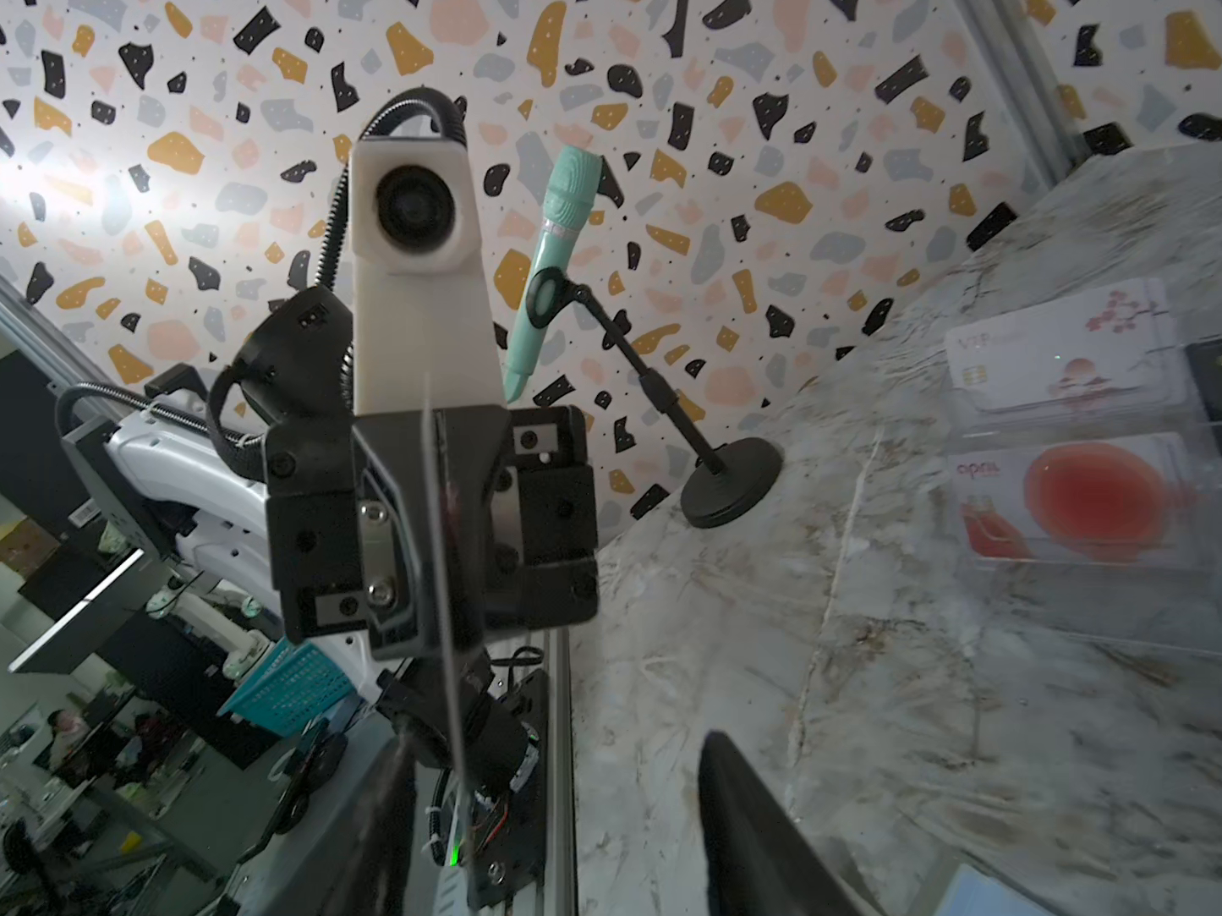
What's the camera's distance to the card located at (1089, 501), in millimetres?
Approximately 269 millimetres.
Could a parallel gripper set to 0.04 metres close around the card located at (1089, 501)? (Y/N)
N
